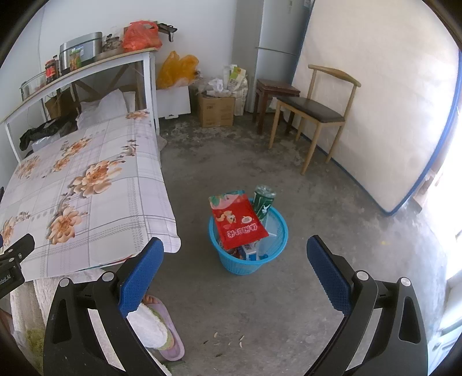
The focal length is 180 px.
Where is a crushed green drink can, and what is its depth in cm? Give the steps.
Pixel: (263, 201)
Edges: (256, 214), (267, 187)
Apparent size = √((267 − 256)² + (214 − 187)²) = 29 px
True size ≈ 9.7 cm
Depth = focal length × true size ÷ apparent size = 180 × 9.7 ÷ 29 = 60.2 cm
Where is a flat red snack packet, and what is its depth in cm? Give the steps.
Pixel: (240, 221)
Edges: (216, 225), (256, 212)
Apparent size = √((256 − 216)² + (225 − 212)²) = 42 px
True size ≈ 13.8 cm
Depth = focal length × true size ÷ apparent size = 180 × 13.8 ÷ 42 = 59.1 cm
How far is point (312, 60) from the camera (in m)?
1.168
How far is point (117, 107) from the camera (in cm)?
107.5
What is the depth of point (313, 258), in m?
0.096
